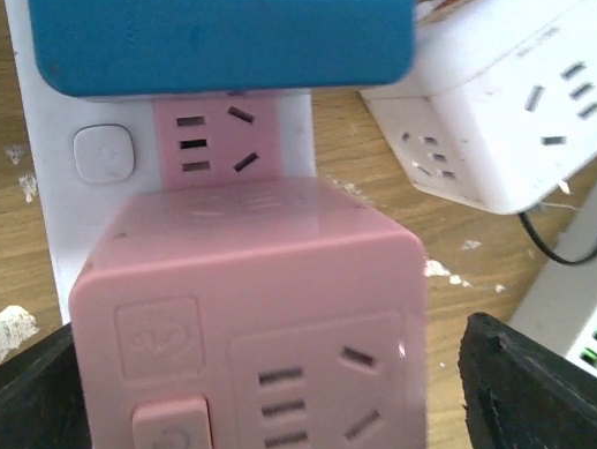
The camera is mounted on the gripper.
1. If the pink cube adapter at pixel <246, 293> were exchanged with the white power strip at pixel <87, 209>, would the pink cube adapter at pixel <246, 293> have to travel leftward in the camera's view?
Yes.
2. If a robot asked for the rightmost of the pink cube adapter at pixel <246, 293> and the white power strip at pixel <87, 209> picked the pink cube adapter at pixel <246, 293>, did it make a mistake?
No.
3. A graduated filter darkens the photo progressively toward its top edge. Which of the pink cube adapter at pixel <246, 293> or the blue cube adapter at pixel <142, 5> gets darkened more?
The blue cube adapter.
4. If a depth cutoff kept only the closer of the blue cube adapter at pixel <142, 5> and the white power strip at pixel <87, 209>, would the blue cube adapter at pixel <142, 5> be cut out?
No.
